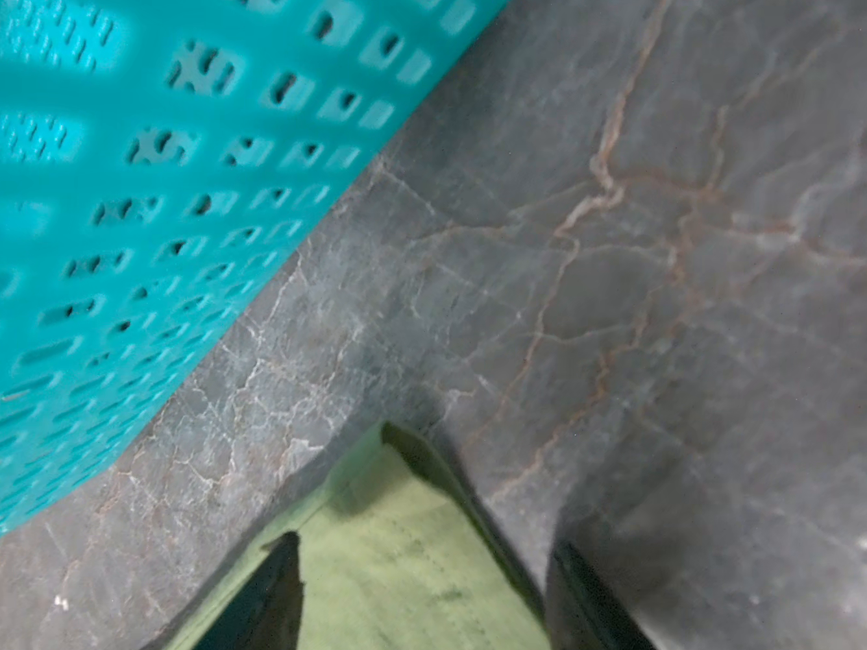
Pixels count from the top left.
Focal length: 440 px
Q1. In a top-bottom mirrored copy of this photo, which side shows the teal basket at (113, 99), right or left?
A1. left

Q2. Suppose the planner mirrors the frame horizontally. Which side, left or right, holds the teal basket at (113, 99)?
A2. right

